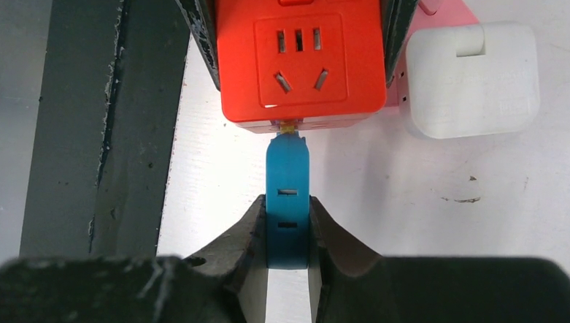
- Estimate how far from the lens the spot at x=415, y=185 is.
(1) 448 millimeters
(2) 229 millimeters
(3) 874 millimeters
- 2
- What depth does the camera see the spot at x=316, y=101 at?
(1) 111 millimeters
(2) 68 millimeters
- 1
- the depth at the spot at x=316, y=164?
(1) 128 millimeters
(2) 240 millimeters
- 2
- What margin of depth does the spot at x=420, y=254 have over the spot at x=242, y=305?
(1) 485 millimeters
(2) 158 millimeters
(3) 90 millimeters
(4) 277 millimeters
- 2
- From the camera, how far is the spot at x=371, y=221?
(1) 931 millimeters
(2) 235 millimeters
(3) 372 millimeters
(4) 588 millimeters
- 2
